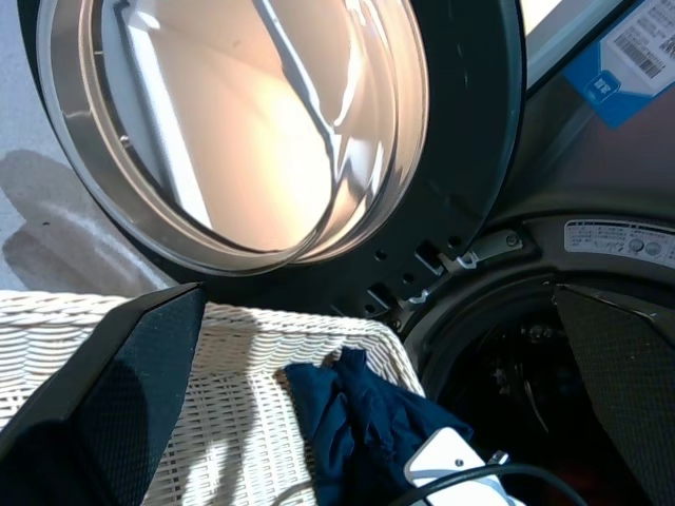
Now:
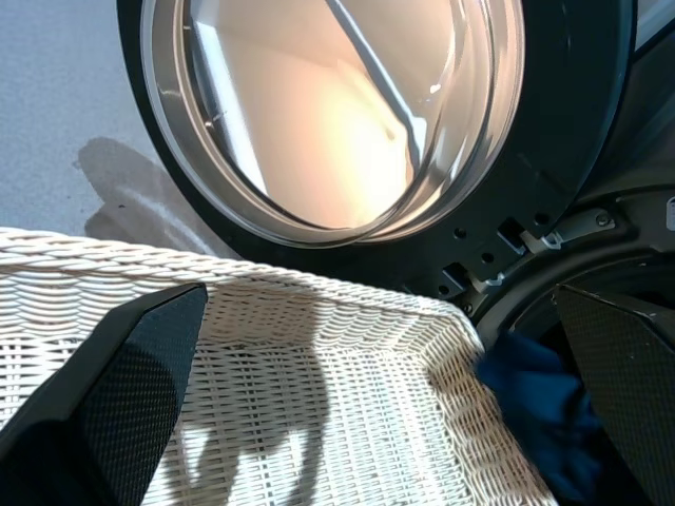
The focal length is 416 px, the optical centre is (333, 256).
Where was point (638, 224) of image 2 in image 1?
[542, 244]
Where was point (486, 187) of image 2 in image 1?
[403, 211]
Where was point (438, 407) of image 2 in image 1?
hidden
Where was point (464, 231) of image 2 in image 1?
[385, 253]
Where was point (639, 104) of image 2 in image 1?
[538, 134]
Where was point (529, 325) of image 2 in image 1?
[452, 339]
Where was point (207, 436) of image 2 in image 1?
hidden
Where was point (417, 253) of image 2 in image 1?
[342, 274]
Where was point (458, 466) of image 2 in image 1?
hidden
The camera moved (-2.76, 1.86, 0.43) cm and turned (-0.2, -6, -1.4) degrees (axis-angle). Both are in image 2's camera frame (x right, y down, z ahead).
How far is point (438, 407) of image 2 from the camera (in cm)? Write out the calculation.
In image 1: hidden, so can't triangulate
Depth by eye: about 40.4 cm
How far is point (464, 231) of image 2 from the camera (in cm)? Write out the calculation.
In image 1: (385, 253)
Lens distortion: small
With the camera's turn undone = (385, 253) rotated by (0.2, 6, 1.4) degrees = (430, 253)
Disparity in x = 430 - 464 = -34 px
Pixels from centre = 430 - 333 = 97 px
Depth = (focal length * move right - pixels from centre * move ahead) / disparity = (416 * (-2.76) - 97 * 0.43) / (-34) = (-1148.16 - 41.71) / (-34) = -1189.87 / (-34) = 35.0 cm
